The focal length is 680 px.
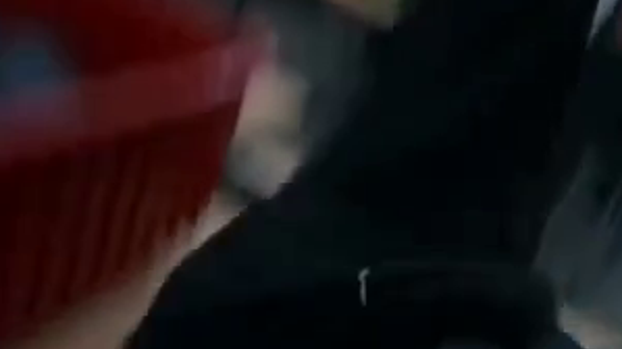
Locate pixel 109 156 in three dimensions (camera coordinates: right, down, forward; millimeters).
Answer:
(-143, -11, 534)

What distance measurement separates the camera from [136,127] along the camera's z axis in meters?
0.534

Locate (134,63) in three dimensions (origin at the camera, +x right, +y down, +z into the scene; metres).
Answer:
(-0.172, -0.111, 0.743)

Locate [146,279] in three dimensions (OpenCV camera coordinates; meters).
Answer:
(-0.160, 0.107, 0.717)

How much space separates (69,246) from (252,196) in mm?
386

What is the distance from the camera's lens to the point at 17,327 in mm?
551

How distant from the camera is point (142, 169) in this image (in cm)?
58.1

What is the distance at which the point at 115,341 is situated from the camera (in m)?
0.632

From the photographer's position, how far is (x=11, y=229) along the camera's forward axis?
0.482m

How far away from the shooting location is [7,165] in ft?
1.454

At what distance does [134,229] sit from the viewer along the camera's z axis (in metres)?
0.625

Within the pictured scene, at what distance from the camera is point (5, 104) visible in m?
0.591

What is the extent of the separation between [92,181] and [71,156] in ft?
0.130

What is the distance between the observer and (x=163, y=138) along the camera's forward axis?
58.5 centimetres
